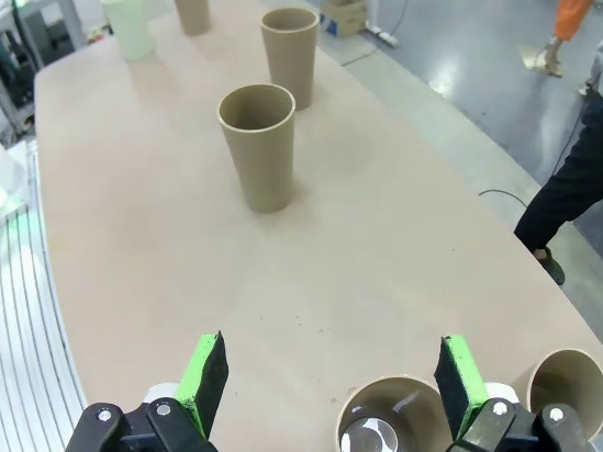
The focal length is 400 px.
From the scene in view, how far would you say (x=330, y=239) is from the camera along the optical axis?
20.42 inches

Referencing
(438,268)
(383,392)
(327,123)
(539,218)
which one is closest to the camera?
(383,392)

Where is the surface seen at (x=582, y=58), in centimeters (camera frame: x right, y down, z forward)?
(224.8, -135.8, 241.5)

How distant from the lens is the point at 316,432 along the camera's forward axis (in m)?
0.387

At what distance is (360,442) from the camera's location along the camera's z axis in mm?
329

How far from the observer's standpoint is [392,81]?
2.144 meters

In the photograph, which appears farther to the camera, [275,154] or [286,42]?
[286,42]

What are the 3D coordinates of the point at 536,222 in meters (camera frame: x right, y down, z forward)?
(0.808, -0.017, 1.201)

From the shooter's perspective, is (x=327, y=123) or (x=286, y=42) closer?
(x=286, y=42)

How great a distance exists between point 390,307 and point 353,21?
2.392m

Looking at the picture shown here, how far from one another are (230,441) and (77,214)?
0.413m

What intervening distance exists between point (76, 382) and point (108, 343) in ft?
0.630

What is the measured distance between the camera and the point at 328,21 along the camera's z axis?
236.3cm

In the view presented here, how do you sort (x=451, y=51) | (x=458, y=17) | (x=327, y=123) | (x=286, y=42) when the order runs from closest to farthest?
(x=286, y=42) < (x=327, y=123) < (x=451, y=51) < (x=458, y=17)

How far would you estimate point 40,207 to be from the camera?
747mm

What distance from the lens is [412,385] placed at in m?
0.265

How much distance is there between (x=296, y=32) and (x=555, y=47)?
261.6cm

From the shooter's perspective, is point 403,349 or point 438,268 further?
point 438,268

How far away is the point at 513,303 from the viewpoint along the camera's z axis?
0.458 m

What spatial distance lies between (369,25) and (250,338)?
256.5 centimetres

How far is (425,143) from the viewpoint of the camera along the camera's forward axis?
0.614m

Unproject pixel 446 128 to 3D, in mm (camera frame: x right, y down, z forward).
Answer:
(748, -505, 1918)

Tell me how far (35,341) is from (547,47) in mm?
3121
